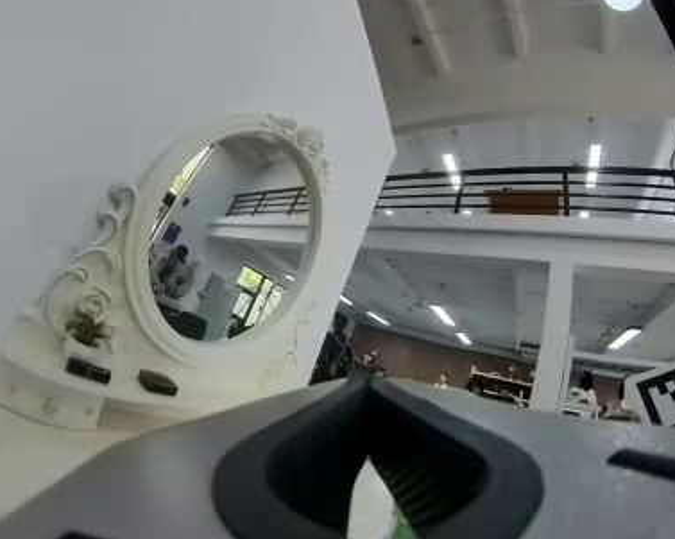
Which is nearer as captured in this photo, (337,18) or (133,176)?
(133,176)

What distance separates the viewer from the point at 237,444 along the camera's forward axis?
0.07 metres

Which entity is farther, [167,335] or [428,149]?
[428,149]

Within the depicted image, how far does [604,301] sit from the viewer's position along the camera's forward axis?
105.63 inches

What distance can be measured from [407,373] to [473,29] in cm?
751.0

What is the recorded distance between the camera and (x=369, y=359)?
6727mm

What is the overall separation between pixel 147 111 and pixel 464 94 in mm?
4965

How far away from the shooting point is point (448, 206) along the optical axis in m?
3.22

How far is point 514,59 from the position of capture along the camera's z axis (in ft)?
10.67

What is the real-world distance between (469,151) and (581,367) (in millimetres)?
4481

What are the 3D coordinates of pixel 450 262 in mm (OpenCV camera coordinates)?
(1364, -76, 3083)

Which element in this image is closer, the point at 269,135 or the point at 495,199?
the point at 269,135

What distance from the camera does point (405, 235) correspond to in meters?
3.35

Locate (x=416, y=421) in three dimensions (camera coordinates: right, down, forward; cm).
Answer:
(2.4, 5.0, 7.9)

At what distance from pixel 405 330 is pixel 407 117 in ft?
16.46

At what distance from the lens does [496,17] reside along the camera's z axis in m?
2.78

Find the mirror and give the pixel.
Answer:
(228, 246)

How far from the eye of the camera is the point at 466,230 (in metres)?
2.81
